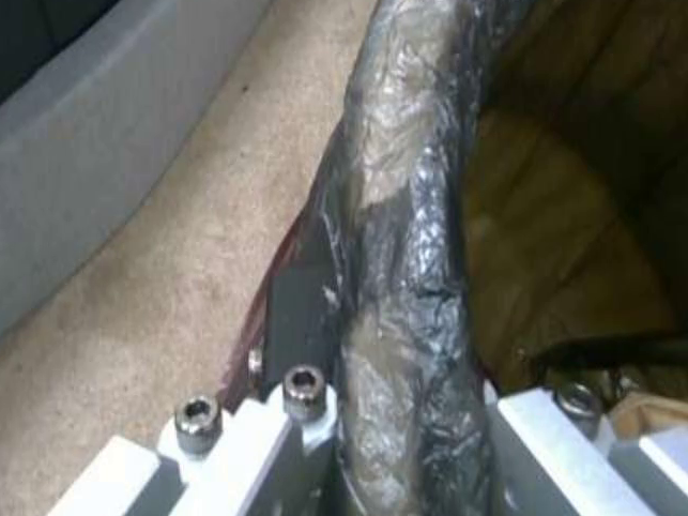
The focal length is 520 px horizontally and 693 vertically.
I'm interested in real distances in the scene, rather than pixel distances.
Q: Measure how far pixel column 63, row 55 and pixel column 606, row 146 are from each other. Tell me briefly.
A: Looks like 469 mm.
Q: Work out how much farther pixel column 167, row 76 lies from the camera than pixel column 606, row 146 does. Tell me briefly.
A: By about 350 mm.
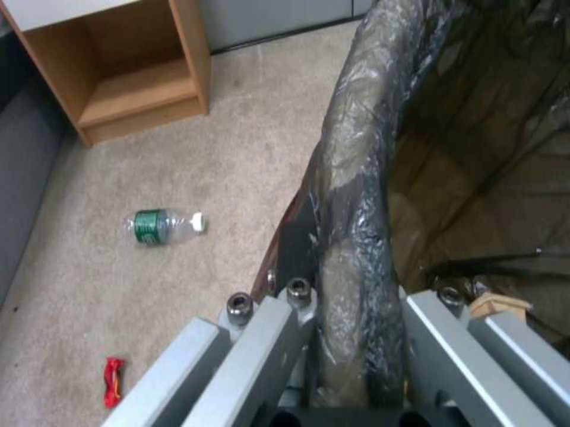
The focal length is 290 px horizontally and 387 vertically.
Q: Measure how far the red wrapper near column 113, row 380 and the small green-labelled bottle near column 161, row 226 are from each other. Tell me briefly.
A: Looks like 237 mm.
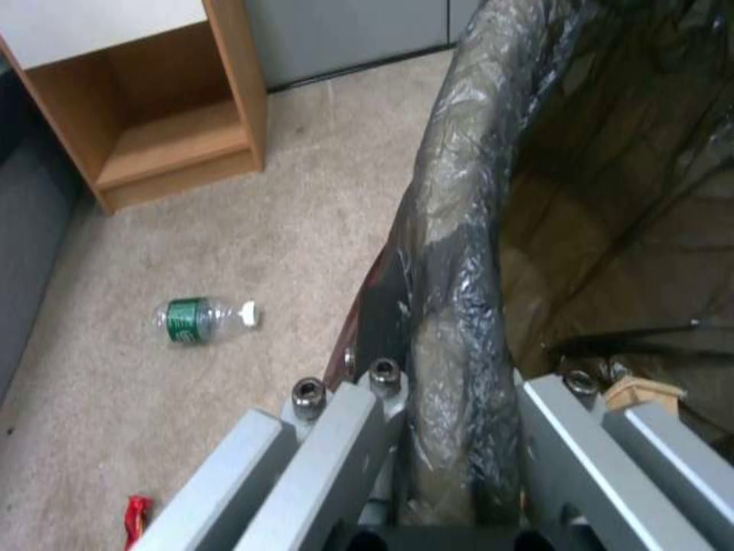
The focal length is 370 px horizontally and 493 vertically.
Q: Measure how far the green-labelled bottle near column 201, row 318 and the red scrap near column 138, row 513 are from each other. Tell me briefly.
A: Looks like 225 mm.
